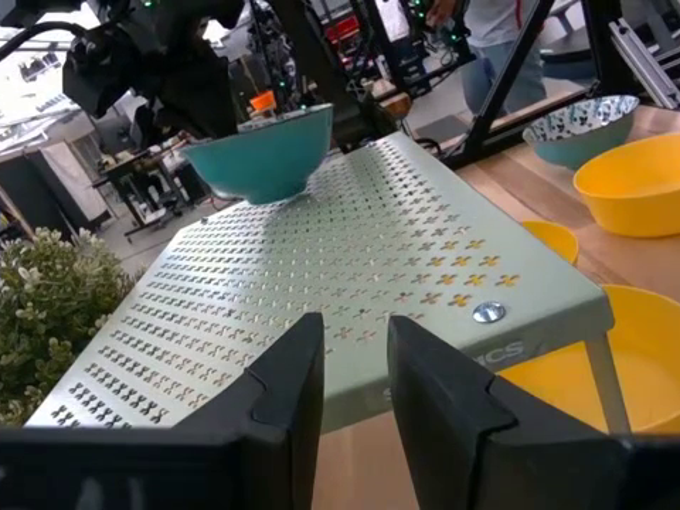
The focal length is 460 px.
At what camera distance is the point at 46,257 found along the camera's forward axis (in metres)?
0.347

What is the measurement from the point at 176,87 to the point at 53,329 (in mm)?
211

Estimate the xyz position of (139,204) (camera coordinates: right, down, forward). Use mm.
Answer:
(-1710, -429, 3842)

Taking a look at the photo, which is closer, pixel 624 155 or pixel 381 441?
pixel 381 441

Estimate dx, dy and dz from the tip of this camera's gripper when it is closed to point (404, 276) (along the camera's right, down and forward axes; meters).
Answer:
(0.016, -0.013, 0.047)

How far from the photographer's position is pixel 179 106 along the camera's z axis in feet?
1.257

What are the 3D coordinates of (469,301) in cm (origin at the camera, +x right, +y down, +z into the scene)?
(3.7, 1.3, 13.2)

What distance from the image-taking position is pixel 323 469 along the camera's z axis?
29.7 centimetres

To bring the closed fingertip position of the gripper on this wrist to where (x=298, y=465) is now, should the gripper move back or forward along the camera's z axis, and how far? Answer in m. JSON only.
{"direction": "back", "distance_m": 0.047}

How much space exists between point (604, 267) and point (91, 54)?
424 millimetres

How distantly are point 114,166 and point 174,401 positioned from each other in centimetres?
411.6

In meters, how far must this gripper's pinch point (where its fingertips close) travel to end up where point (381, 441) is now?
0.218

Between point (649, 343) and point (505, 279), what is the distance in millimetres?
183

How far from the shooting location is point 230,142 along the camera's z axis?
295mm

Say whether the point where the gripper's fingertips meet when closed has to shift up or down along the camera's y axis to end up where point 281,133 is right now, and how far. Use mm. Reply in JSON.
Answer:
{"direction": "up", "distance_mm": 100}

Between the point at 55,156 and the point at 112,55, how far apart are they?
4039mm

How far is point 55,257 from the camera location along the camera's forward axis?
1.144ft

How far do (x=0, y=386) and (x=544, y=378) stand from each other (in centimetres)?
35.8

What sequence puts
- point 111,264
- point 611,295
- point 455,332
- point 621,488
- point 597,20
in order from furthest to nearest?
point 597,20, point 111,264, point 611,295, point 455,332, point 621,488

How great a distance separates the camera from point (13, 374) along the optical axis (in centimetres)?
30.4

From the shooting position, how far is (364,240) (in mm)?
199

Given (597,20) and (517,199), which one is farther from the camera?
(597,20)

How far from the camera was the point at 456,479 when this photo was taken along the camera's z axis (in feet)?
0.226

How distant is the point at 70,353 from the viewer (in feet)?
1.046

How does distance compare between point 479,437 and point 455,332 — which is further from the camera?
point 455,332

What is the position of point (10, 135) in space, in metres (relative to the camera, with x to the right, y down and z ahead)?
(-2.821, -1.026, 3.795)

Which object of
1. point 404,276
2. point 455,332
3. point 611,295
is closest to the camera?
point 455,332
